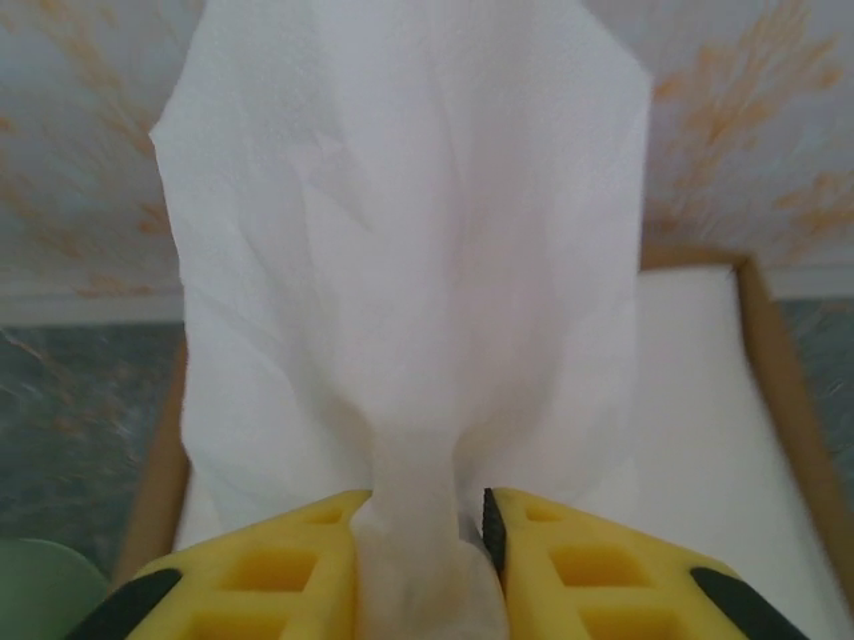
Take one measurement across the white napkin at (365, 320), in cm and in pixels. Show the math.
Actual size ≈ 10.7 cm
Opposite edges: (186, 320), (635, 320)
Apparent size = 635 - 186 = 449 px
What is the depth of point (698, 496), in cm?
16.7
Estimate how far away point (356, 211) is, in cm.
10.1
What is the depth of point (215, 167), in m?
0.11
